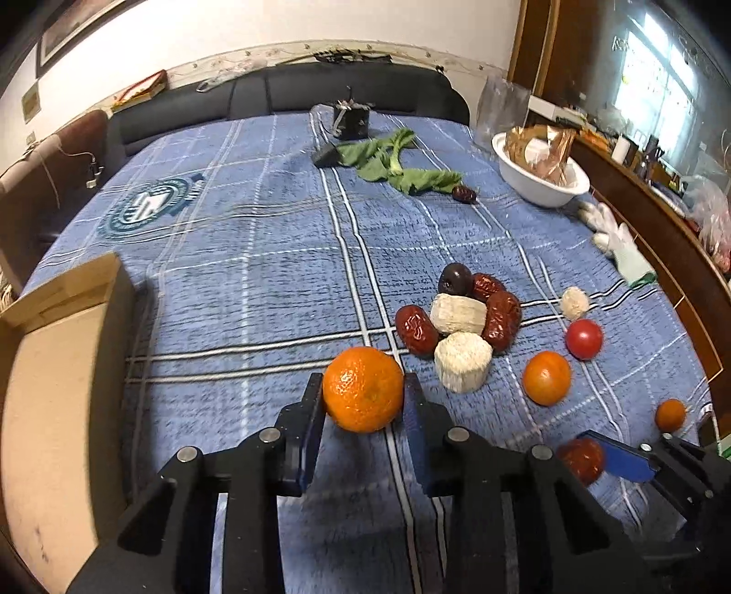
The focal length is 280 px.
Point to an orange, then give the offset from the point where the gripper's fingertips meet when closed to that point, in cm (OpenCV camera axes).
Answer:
(363, 395), offset (0.0, -0.2, -2.9)

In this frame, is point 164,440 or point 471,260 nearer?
point 164,440

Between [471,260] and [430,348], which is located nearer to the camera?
[430,348]

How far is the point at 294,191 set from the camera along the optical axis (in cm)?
26.4

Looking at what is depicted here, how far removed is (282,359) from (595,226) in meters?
0.405

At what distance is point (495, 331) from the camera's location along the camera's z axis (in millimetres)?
151

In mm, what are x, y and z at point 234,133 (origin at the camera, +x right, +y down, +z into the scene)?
(-238, -320, 402)

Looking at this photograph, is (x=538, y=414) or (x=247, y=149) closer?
(x=538, y=414)

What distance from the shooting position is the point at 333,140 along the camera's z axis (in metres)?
0.374

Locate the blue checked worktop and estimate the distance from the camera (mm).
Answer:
[256,274], 185 mm

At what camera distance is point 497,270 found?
21.3 cm

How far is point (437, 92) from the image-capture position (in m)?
0.937

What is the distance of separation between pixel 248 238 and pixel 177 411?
0.474ft

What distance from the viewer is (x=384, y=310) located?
17.7 cm

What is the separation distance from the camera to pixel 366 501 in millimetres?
106

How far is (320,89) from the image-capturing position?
35.50 inches

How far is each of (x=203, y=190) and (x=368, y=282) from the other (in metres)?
0.236

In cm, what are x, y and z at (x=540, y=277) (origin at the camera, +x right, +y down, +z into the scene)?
(15.6, -2.6, 21.2)

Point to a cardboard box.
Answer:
[50,366]

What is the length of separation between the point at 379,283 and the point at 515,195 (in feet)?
0.787
